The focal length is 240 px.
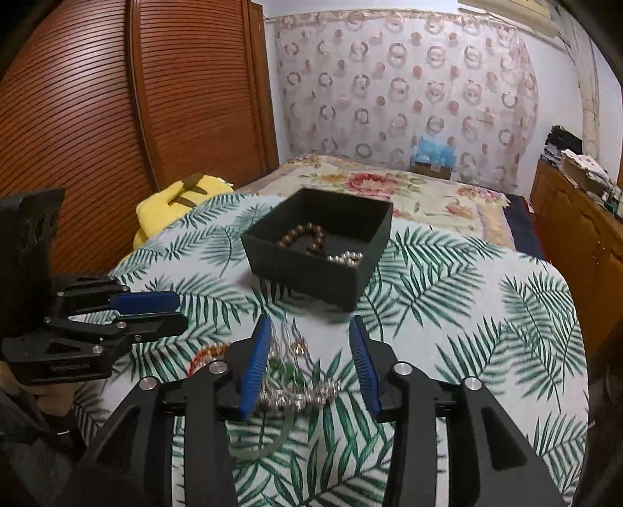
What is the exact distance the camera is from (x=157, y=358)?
0.191 m

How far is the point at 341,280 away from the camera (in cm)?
20.3

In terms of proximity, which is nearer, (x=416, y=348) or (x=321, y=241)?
(x=416, y=348)

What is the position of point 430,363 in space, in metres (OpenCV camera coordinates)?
(0.100, 0.084, 0.170)

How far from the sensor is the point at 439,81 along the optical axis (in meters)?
1.267

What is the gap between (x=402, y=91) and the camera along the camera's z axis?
1.473m

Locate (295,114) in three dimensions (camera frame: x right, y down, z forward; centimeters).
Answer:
(-14.4, -141.6, 197.5)

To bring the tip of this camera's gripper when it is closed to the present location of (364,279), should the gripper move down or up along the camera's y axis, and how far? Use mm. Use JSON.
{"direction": "up", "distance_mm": 21}

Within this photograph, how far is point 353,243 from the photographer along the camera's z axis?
0.301 meters

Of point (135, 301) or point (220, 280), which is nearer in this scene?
point (135, 301)

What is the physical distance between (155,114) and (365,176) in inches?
42.49

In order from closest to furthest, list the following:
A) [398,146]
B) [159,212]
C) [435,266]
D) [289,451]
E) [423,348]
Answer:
[289,451], [423,348], [435,266], [159,212], [398,146]

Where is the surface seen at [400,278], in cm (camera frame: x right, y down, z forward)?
(9.8, 1.7, 24.9)

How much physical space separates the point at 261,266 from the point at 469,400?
0.227 meters

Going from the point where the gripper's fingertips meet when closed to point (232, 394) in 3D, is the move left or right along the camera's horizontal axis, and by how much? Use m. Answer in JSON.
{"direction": "left", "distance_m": 0.027}

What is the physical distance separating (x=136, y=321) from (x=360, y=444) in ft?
0.568

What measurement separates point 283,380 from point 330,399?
0.041 meters

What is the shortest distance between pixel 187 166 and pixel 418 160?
1666mm

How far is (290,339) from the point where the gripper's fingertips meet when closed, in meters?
0.085

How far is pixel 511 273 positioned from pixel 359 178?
1.102 metres

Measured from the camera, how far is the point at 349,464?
0.119m

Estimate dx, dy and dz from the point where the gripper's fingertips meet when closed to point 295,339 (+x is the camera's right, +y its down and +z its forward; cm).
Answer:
(-1.4, 3.1, 7.6)

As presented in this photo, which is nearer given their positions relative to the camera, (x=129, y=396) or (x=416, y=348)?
(x=129, y=396)

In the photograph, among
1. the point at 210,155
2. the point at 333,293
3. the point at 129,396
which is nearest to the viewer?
the point at 129,396

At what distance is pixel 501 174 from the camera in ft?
4.646

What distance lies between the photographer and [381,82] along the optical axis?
1486 millimetres

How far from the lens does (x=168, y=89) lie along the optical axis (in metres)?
0.643
